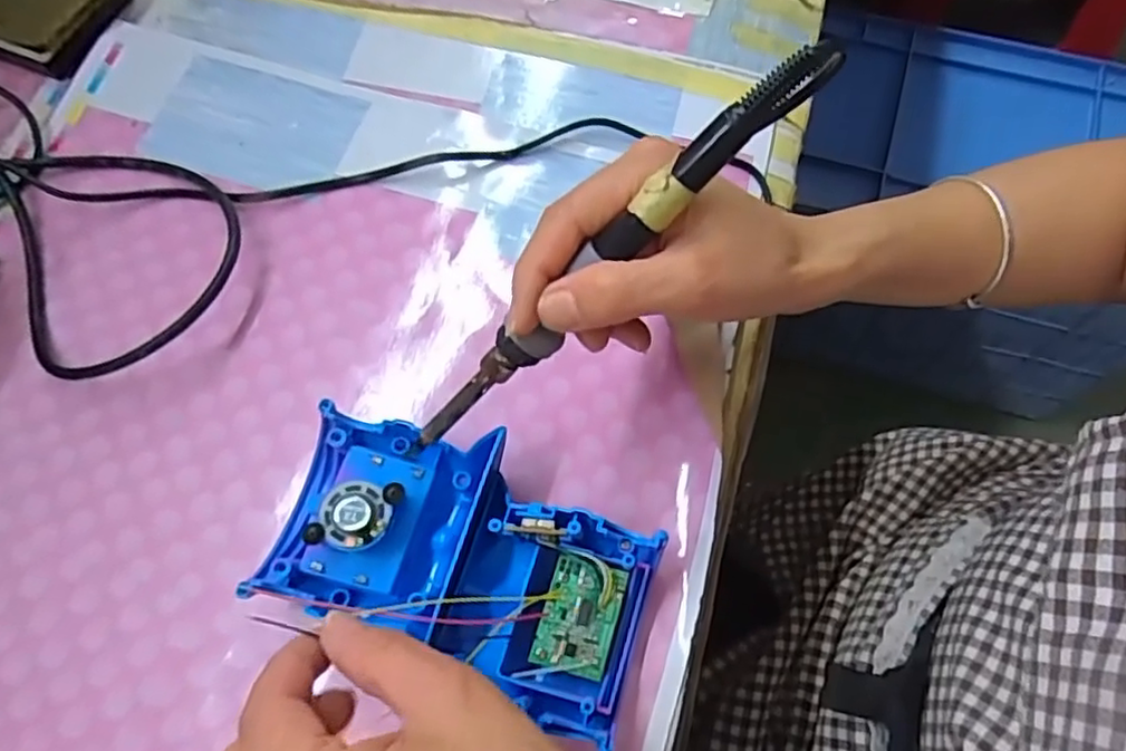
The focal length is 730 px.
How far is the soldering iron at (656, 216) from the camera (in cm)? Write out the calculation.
Edge pixels: (420, 447), (829, 39)
Actual span across the view ≈ 20.4 cm
Apparent span = √((829 - 420)² + (447 - 39)²) = 578 px
Depth = focal length · actual span / apparent span = 730 · 20.4 / 578 = 25.8 cm
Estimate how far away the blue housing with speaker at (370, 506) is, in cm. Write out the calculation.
Edge pixels: (237, 594), (502, 429)
Actual span across the view ≈ 12.9 cm
Apparent span = √((502 - 237)² + (594 - 429)²) = 312 px
Depth = focal length · actual span / apparent span = 730 · 12.9 / 312 = 30.2 cm
